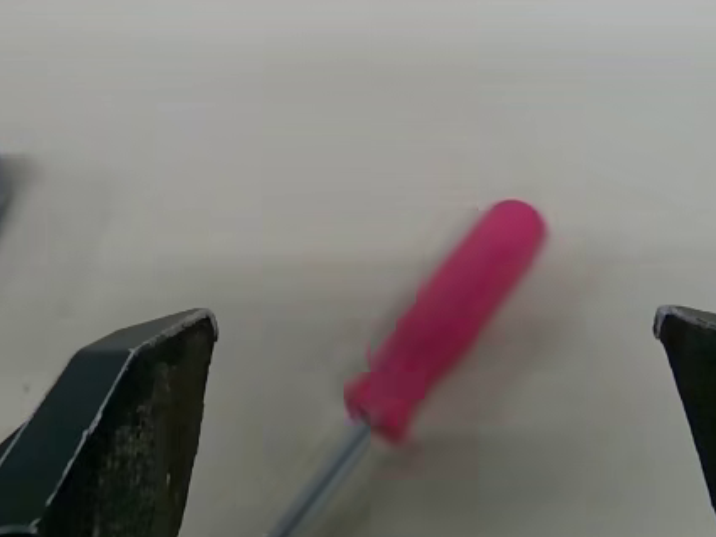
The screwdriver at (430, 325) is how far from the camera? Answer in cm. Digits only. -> 17.8
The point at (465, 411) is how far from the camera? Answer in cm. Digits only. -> 16.6
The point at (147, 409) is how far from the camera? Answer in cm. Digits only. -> 7.3
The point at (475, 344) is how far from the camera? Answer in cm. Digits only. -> 18.0
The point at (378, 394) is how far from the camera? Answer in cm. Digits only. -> 16.6
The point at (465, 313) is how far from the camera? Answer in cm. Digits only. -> 18.2
